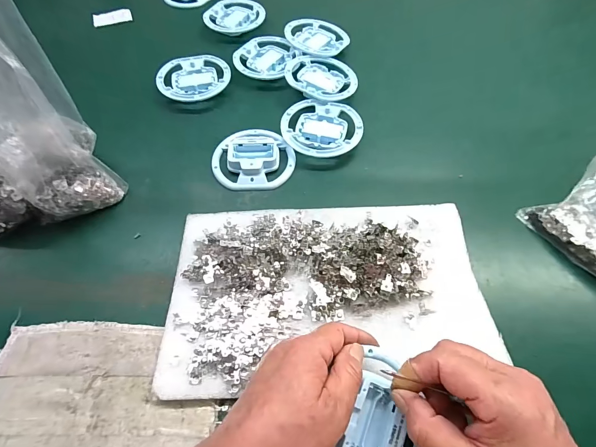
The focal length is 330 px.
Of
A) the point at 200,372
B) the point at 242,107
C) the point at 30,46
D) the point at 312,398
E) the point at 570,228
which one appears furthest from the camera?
the point at 242,107

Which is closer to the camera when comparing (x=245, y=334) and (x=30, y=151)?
(x=245, y=334)

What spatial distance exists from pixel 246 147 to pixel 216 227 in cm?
11.9

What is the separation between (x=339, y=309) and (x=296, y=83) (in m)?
0.329

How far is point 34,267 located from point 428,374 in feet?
1.337

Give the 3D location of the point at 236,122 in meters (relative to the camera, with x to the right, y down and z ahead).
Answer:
(-0.089, -0.146, 0.472)

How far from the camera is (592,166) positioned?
1.294ft

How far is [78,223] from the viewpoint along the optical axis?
0.390 m

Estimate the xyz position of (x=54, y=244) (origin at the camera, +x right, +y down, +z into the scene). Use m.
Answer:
(-0.281, 0.025, 0.378)

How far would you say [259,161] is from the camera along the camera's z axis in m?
0.405

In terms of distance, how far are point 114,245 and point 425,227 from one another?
1.148 feet

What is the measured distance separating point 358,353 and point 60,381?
10.36 inches

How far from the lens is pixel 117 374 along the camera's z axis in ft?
0.952

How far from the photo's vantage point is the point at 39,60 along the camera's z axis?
32.3 centimetres

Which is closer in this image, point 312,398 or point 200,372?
point 312,398

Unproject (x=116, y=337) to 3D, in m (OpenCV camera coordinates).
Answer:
(-0.170, 0.107, 0.307)

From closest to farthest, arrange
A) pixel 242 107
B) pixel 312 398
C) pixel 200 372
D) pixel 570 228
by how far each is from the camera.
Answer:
pixel 312 398 < pixel 200 372 < pixel 570 228 < pixel 242 107

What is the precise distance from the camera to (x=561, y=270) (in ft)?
1.165

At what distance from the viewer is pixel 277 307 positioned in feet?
1.024

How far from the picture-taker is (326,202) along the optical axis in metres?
0.397

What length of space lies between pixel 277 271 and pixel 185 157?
0.695 ft

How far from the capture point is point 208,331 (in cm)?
29.9
